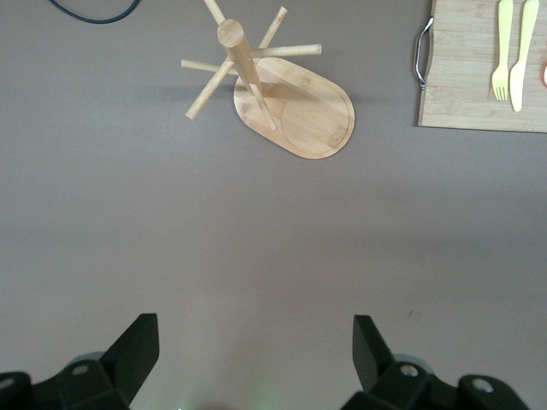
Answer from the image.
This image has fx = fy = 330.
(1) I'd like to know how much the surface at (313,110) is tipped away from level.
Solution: 1 degree
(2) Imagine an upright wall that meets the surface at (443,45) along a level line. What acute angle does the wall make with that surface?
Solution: 89 degrees
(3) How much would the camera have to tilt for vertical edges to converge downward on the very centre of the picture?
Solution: 10 degrees
